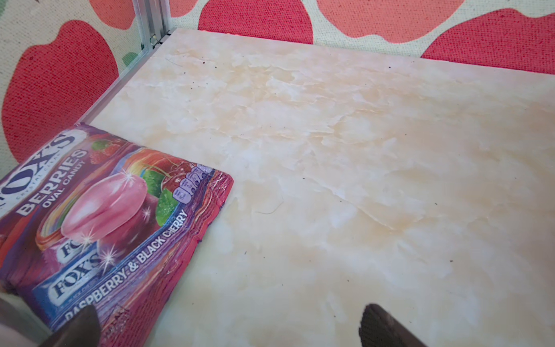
Input: farther from camera: the surface at <45, 287> than the surface at <533, 179>?
Output: No.
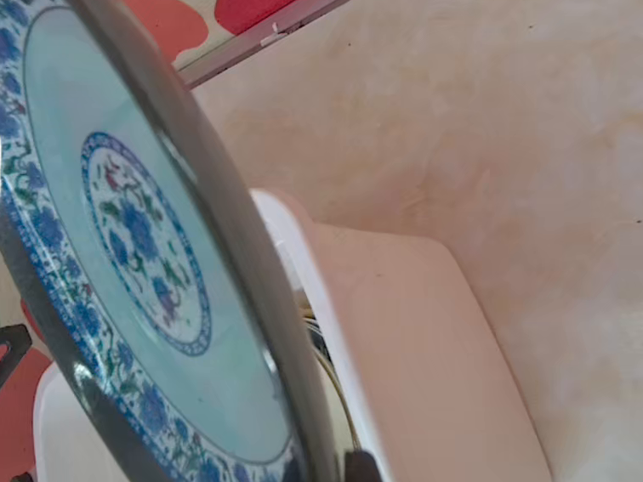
Input: farther from camera: the surface at <238, 93> than the surface at <10, 444>?
Output: No.
